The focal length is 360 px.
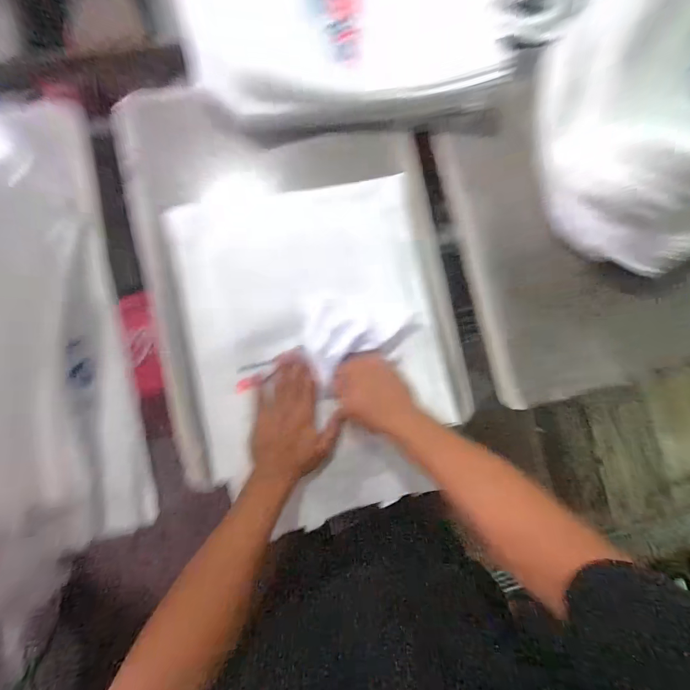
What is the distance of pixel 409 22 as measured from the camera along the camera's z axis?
1.669ft

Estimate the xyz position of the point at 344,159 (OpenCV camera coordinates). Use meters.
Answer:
(-0.001, -0.282, 0.543)

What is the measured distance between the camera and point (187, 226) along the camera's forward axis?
46.7cm

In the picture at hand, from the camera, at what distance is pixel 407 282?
52.2 cm

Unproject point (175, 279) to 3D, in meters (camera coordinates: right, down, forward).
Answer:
(-0.230, -0.089, 0.485)

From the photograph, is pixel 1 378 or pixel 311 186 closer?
pixel 1 378

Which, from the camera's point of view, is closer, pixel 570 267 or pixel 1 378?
pixel 1 378

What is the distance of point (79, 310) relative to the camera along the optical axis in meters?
0.439

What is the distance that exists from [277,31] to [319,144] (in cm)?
15.5

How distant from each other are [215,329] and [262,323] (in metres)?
0.064

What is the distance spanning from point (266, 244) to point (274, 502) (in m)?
0.337

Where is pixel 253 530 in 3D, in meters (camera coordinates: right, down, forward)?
(-0.097, 0.196, 0.377)

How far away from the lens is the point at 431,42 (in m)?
0.506

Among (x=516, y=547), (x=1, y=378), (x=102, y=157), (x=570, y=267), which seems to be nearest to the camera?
(x=516, y=547)

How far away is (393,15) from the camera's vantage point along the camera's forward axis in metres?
0.510

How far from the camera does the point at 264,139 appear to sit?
508mm

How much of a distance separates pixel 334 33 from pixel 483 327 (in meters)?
0.477

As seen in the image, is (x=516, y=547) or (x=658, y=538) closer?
(x=516, y=547)

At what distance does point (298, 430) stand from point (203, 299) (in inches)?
8.47

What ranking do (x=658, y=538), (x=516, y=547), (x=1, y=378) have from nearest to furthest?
1. (x=516, y=547)
2. (x=1, y=378)
3. (x=658, y=538)

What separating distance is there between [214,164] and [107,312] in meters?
0.246

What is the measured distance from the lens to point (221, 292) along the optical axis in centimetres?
48.4

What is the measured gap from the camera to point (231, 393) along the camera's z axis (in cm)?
48.6
